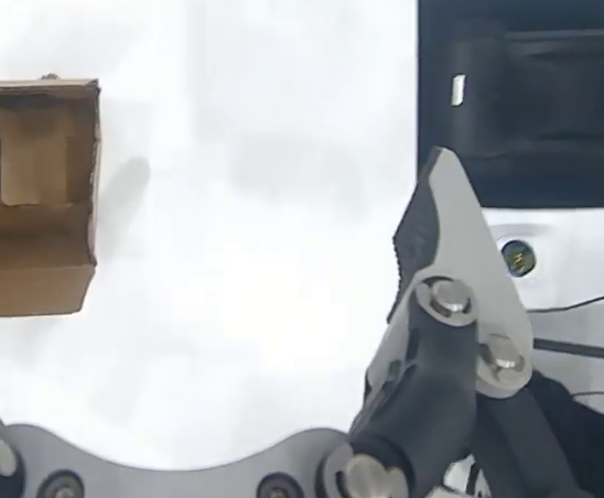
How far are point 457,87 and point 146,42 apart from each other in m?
0.60

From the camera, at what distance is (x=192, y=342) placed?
1.101 ft

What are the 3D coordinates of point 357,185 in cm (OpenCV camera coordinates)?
(3.6, -4.2, 36.4)

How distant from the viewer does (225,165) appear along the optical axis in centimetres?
32.4

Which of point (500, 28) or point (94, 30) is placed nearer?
point (94, 30)

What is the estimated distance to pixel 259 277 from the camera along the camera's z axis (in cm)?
34.7

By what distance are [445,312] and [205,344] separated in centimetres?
26.4

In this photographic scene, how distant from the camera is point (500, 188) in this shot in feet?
2.43

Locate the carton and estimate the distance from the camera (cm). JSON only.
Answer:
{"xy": [27, 196], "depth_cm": 27.6}

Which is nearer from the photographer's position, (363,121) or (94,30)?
(94,30)

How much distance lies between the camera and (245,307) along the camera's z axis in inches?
13.64

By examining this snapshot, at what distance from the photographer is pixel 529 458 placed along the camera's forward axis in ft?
0.29

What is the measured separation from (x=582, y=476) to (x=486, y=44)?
606 millimetres

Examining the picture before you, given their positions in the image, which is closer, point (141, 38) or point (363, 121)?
point (141, 38)

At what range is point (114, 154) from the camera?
0.966 feet

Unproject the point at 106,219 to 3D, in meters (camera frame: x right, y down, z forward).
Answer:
(-0.112, -0.014, 0.300)

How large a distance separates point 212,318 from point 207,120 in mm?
123

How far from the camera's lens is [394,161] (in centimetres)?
37.2
